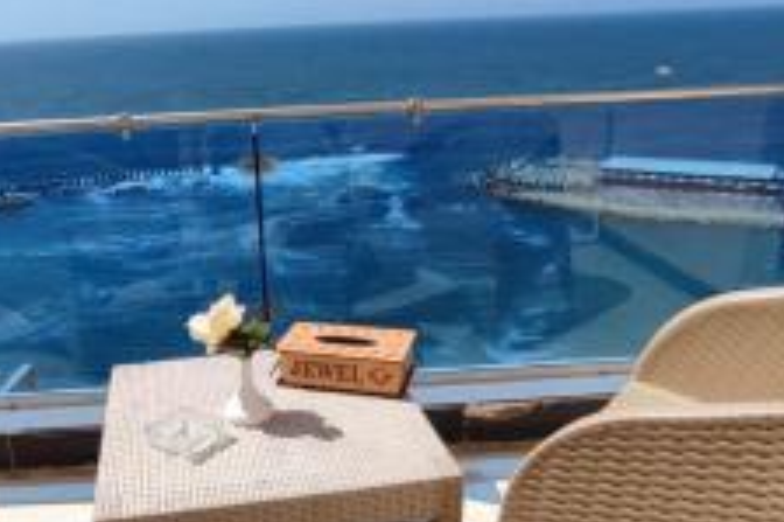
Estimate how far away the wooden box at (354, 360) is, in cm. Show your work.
Opposite edges: (274, 353), (415, 364)
Physical span ≈ 31.9 cm
Span in the image = √((415 − 274)² + (364 − 353)²) = 141 px
Focal length ≈ 820 px
Depth = focal length × physical span / span in the image = 820 × 31.9 / 141 = 185.5 cm
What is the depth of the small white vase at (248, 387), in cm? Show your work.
Opposite edges: (253, 354), (242, 427)
Physical span ≈ 15.4 cm
Span in the image = √((253 − 242)² + (427 − 354)²) = 74 px
Depth = focal length × physical span / span in the image = 820 × 15.4 / 74 = 170.6 cm
